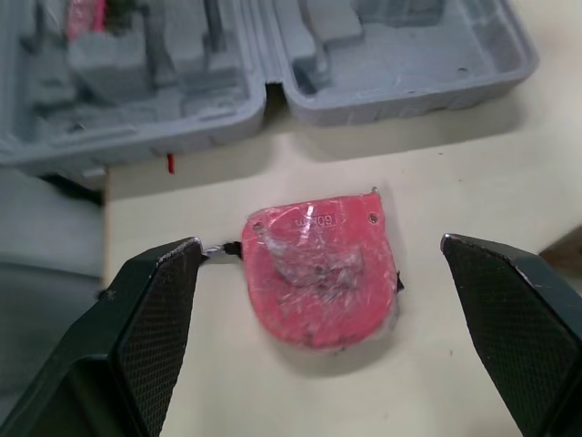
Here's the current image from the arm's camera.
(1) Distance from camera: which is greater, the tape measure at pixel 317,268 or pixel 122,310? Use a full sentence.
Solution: Of the two, the tape measure at pixel 317,268 and pixel 122,310, the farther is the tape measure at pixel 317,268.
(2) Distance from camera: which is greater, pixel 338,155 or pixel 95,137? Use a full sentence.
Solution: Of the two, pixel 338,155 and pixel 95,137, the farther is pixel 338,155.
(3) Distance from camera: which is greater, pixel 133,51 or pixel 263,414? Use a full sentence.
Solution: Of the two, pixel 133,51 and pixel 263,414, the farther is pixel 133,51.
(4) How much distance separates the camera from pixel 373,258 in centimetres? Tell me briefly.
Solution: Looking through the camera, pixel 373,258 is about 13.6 cm away.
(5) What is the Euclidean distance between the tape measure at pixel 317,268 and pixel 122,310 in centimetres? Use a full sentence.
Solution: The direct distance between the tape measure at pixel 317,268 and pixel 122,310 works out to 8.2 cm.
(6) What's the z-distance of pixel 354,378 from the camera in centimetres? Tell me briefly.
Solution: The depth of pixel 354,378 is 13.9 cm.
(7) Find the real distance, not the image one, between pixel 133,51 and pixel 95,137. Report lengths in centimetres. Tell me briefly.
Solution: Pixel 133,51 and pixel 95,137 are 5.3 cm apart.
